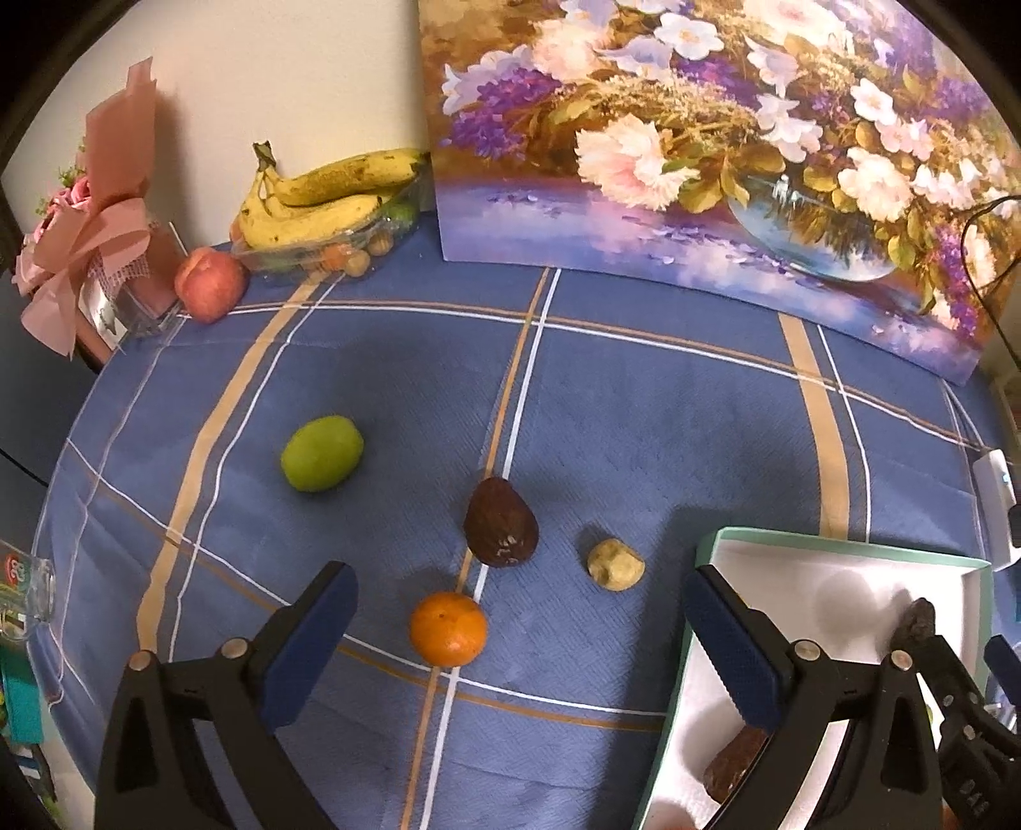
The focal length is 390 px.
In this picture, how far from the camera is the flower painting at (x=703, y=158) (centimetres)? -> About 19.3 cm from the camera.
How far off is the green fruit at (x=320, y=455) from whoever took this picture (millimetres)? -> 195 mm from the camera.
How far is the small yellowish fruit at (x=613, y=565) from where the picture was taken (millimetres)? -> That's 167 mm.
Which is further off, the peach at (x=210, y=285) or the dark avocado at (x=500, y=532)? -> The peach is the farther one.
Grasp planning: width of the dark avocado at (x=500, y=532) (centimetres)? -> roughly 3.4 cm
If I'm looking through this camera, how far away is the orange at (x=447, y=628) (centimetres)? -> 15.4 cm.
